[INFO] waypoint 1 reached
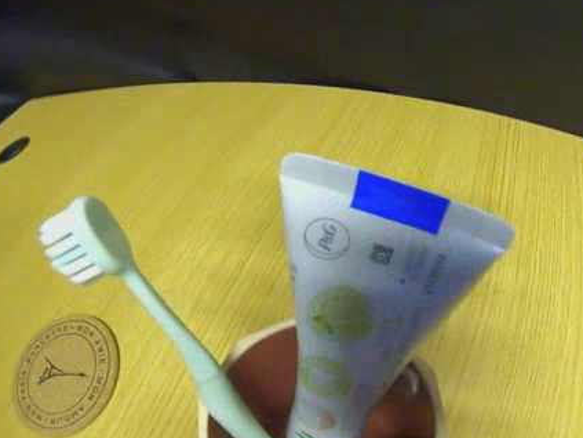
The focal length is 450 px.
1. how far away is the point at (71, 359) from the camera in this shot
25.1 cm
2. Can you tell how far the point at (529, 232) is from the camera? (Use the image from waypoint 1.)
26.3 cm
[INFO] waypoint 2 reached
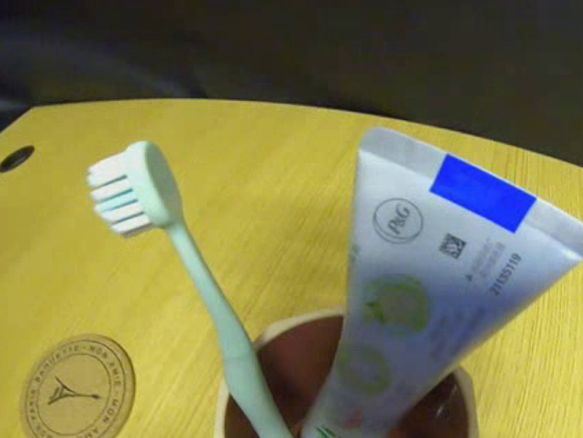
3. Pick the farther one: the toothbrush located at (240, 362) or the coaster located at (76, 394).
the coaster
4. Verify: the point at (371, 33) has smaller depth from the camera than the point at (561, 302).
no
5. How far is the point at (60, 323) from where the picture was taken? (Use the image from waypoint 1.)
27.6 cm
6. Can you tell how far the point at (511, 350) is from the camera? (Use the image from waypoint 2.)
22.2 cm
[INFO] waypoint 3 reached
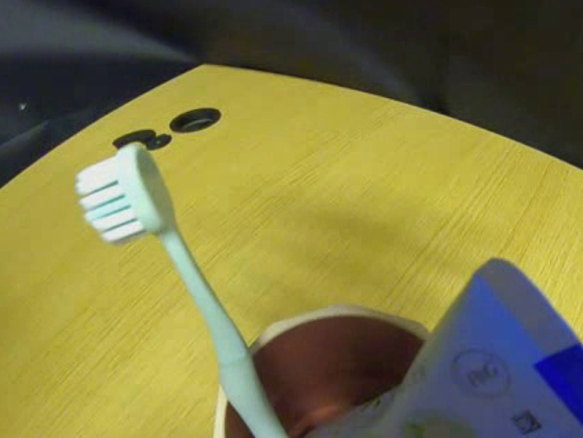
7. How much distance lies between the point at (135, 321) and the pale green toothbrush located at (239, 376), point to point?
21.8 cm
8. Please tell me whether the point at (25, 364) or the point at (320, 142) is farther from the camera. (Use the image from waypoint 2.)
the point at (320, 142)
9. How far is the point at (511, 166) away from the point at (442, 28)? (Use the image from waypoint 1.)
13.8 cm
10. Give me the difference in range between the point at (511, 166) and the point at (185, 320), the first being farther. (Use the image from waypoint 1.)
5.5 cm
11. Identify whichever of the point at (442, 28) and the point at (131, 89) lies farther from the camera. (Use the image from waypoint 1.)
the point at (131, 89)
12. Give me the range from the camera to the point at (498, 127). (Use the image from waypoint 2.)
36.3 cm
